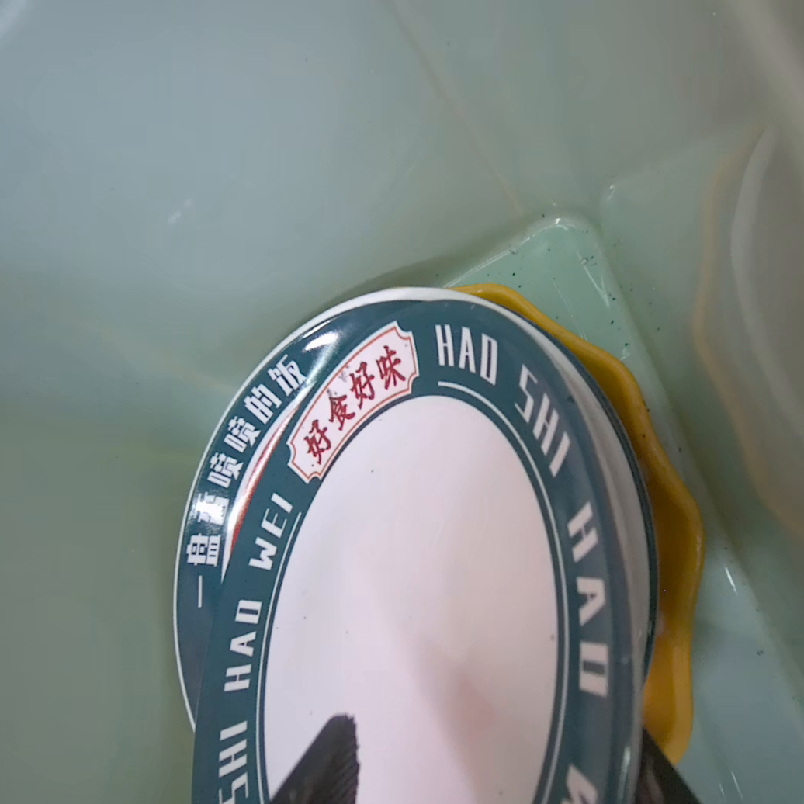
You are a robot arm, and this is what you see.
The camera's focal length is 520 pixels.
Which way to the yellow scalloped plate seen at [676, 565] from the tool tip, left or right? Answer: right
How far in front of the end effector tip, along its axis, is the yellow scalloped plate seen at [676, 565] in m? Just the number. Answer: 0.053
